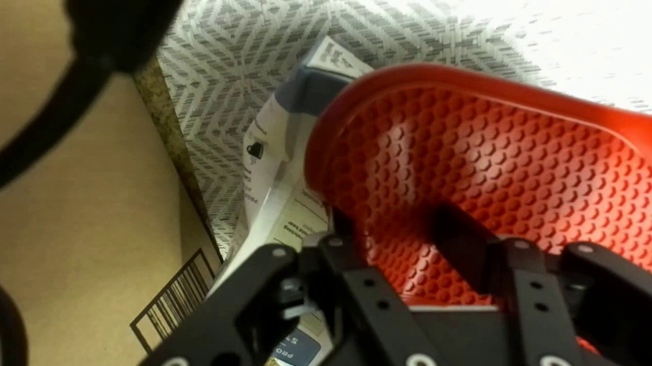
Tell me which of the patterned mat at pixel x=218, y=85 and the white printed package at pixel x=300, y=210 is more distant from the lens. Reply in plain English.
For the patterned mat at pixel x=218, y=85 versus the white printed package at pixel x=300, y=210, the deeper object is the patterned mat.
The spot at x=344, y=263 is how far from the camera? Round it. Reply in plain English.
The camera is separated from the spot at x=344, y=263 by 11 cm.
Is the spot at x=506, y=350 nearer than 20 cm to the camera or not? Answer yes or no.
Yes.
